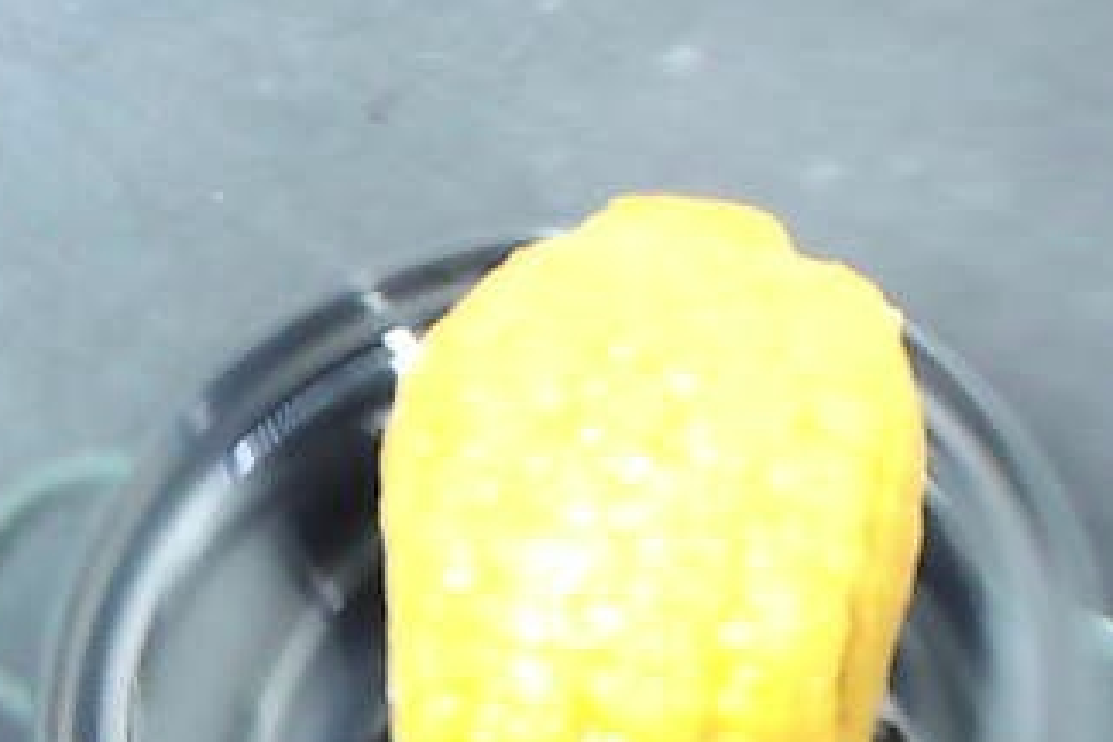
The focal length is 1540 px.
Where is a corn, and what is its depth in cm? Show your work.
Position in the image: (650, 499)
Endpoints: (396, 738), (867, 738)
Apparent size = 867 − 396 = 471 px
Actual size ≈ 3.2 cm
Distance = focal length × actual size ÷ apparent size = 1540 × 3.2 ÷ 471 = 10.5 cm
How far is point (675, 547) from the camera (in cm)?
9.8
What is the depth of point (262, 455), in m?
0.394
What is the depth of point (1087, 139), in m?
0.583
